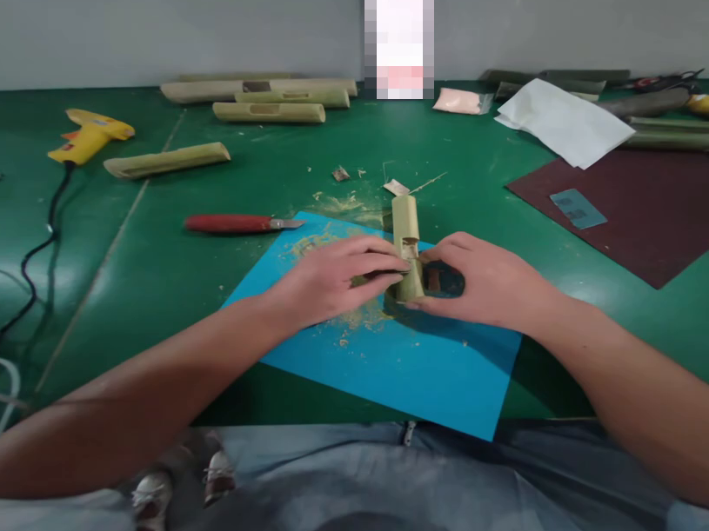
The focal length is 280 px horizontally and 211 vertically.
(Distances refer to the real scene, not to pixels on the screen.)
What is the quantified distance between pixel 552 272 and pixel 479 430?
0.211 metres

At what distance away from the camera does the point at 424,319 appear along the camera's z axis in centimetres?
27.3

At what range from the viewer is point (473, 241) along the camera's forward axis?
0.790 feet

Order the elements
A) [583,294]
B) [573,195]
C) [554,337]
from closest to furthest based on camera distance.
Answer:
[554,337] → [583,294] → [573,195]

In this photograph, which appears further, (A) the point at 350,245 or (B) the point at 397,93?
(B) the point at 397,93

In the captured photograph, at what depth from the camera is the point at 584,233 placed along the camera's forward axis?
278 mm

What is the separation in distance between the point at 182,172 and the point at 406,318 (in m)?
0.393

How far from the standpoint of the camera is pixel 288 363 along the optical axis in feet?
0.926

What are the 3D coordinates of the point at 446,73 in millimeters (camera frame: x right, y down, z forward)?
(146, -410, 408)

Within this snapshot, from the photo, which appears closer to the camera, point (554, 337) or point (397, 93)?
point (554, 337)

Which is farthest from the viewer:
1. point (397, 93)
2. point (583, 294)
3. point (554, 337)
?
point (397, 93)

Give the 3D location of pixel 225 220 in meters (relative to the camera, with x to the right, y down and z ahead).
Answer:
(-0.140, -0.068, 0.343)

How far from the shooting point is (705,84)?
319 mm

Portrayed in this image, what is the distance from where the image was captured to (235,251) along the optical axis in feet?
1.142

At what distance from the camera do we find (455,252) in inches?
9.17

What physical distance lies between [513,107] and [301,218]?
36.9 cm

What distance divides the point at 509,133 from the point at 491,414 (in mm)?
459

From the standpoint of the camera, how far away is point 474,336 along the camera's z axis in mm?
255

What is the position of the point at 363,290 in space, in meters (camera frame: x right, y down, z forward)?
(0.010, 0.029, 0.242)

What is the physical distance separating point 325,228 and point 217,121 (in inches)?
12.14

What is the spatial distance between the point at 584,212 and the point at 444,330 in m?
0.255

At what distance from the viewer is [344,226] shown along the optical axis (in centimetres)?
33.5

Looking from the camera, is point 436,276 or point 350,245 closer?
point 350,245
